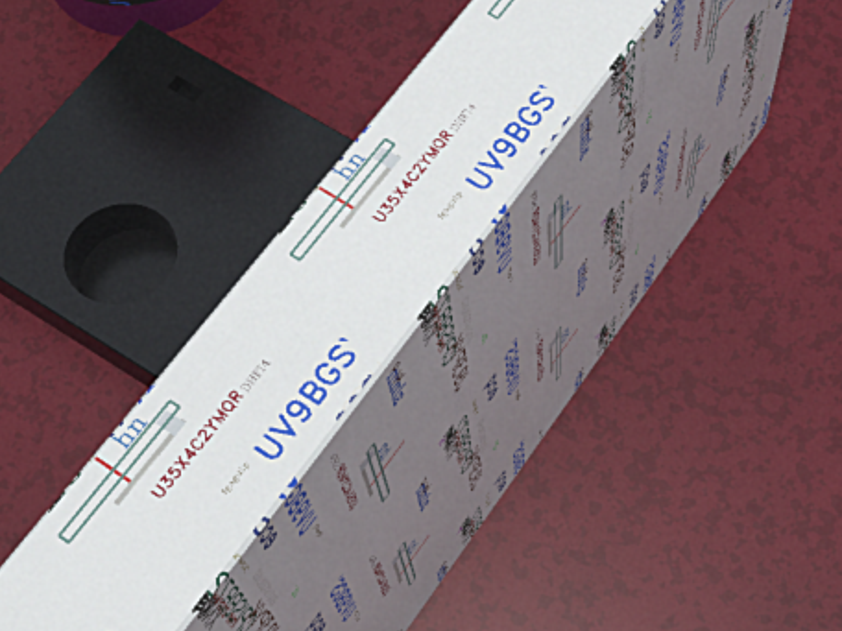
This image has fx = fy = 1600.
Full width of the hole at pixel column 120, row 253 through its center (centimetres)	2.9
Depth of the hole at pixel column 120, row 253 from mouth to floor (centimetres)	1.4
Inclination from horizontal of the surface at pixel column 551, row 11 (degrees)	0
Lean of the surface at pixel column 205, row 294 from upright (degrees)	90
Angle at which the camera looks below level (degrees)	65
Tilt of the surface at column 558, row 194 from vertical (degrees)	0
